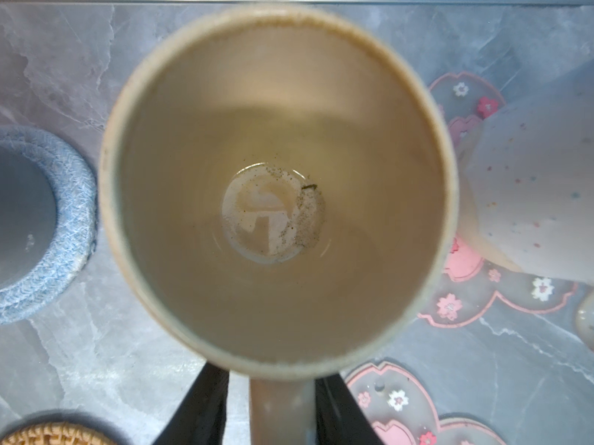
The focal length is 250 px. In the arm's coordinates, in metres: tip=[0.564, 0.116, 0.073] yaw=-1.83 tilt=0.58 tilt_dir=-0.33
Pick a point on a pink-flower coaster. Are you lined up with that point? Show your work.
Pink-flower coaster: at (401, 413)
Going straight down, the gripper lands at: (270, 359)
Error right in the picture ≈ 0.081 m
Error up in the picture ≈ -0.051 m
Picture right, in the arm's axes = (cos(yaw), sin(yaw)) = (cos(-1.83), sin(-1.83)) = (-0.256, -0.967)
Picture up, in the arm's axes = (-sin(yaw), cos(yaw)) = (0.967, -0.256)
Move = error right × picture right + error up × picture up = 0.081 × (-0.256, -0.967) + (-0.051) × (0.967, -0.256) = (-0.070, -0.065) m
Target = tip + move = (0.564, 0.116) + (-0.070, -0.065) = (0.494, 0.051) m
Length of the move = √((-0.070)² + (-0.065)²) = 0.096 m
Lined up (within 0.02 m)? 0.096 ≥ 0.02, so no
